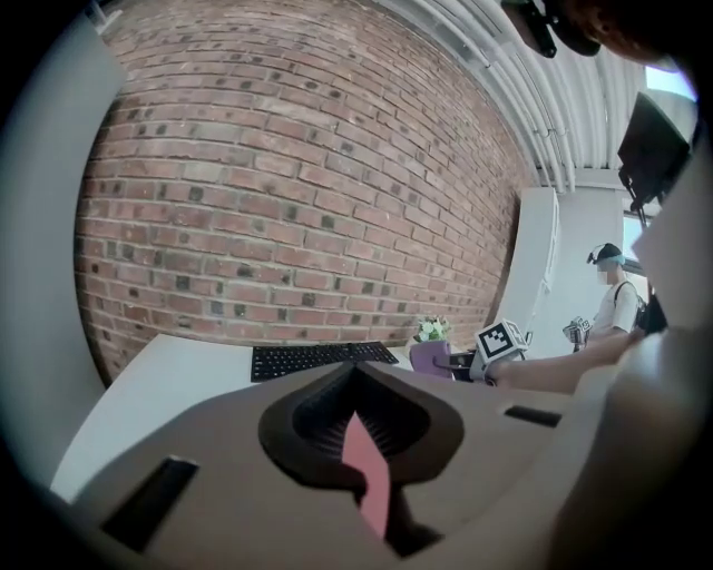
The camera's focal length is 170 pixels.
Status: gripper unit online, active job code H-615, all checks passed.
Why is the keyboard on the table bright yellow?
The keyboard on the table is actually black, not yellow.
depth of the surface at (379, 188)
About 0.495 metres
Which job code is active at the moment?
H-615
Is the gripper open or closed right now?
I can't tell for sure
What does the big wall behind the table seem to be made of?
It seems to be made of reddish bricks with pale mortar between them.
